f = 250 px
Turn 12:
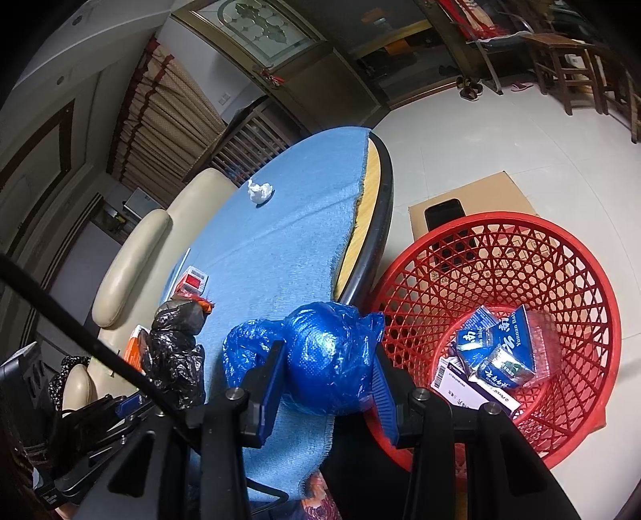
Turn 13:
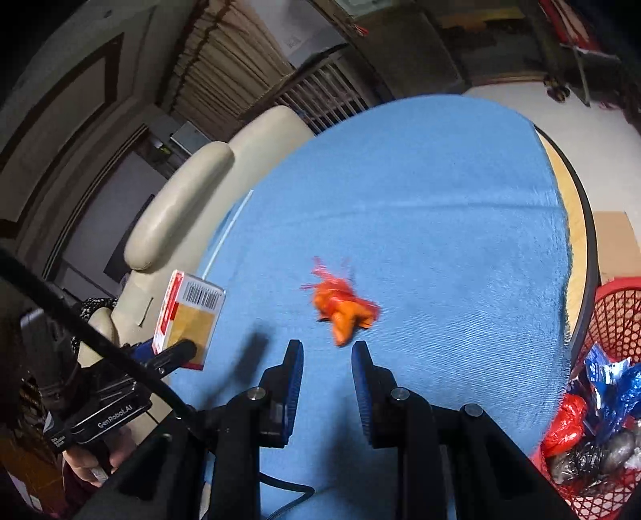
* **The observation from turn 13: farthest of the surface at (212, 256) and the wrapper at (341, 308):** surface at (212, 256)
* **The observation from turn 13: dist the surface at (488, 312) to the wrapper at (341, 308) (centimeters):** 13
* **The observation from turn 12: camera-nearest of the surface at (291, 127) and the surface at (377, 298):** surface at (377, 298)
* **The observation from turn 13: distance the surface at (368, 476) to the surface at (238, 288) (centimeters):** 37
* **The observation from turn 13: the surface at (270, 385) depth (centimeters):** 9
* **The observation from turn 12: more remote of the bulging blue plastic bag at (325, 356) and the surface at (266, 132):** surface at (266, 132)
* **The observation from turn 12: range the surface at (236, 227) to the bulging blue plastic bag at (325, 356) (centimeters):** 50
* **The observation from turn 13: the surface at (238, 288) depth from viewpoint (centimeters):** 43
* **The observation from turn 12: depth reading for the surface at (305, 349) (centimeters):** 11
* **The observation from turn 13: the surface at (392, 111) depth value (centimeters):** 46
